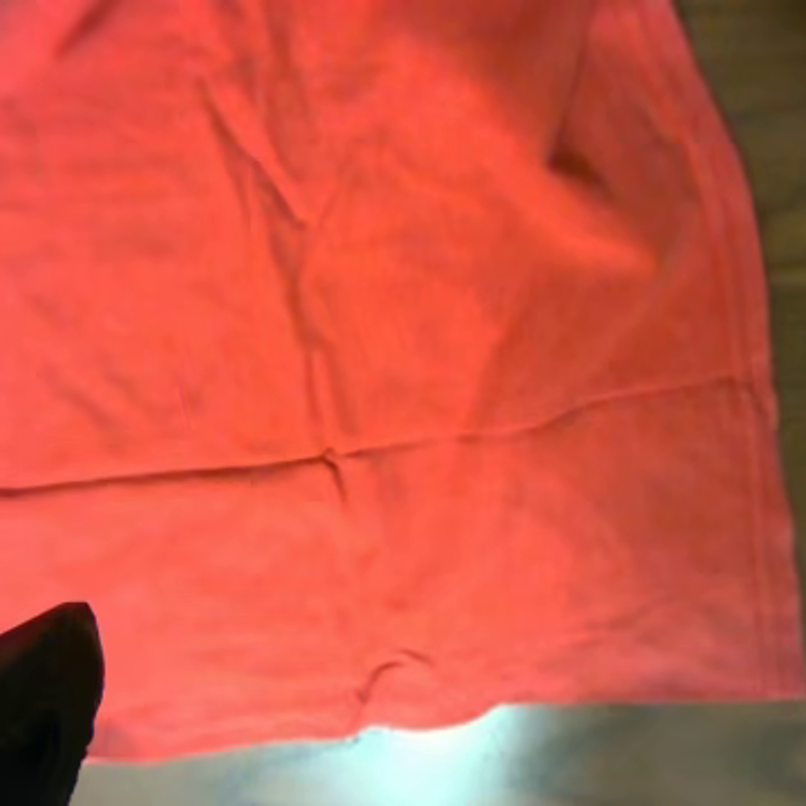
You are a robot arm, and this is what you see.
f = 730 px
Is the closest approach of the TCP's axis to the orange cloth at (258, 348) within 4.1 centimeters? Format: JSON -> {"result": false}
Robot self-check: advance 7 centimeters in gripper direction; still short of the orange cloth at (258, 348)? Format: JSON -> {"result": true}
